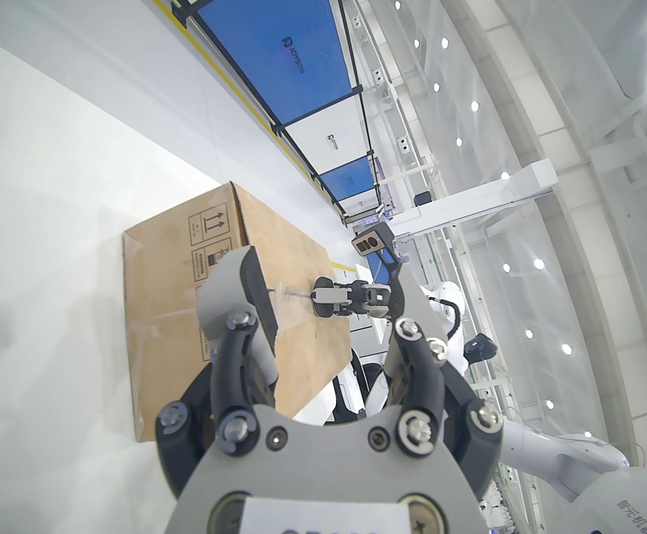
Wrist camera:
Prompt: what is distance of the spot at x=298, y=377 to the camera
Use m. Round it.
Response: Close to 0.26 m.

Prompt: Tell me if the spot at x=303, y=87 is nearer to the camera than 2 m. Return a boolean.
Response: False

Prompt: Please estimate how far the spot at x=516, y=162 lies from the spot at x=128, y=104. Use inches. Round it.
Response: Around 257 in.

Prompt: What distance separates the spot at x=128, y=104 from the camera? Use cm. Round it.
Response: Depth: 110 cm.

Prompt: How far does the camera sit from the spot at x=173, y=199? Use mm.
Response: Roughly 382 mm from the viewpoint.

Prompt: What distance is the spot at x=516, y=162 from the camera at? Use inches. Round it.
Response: Its depth is about 195 in.

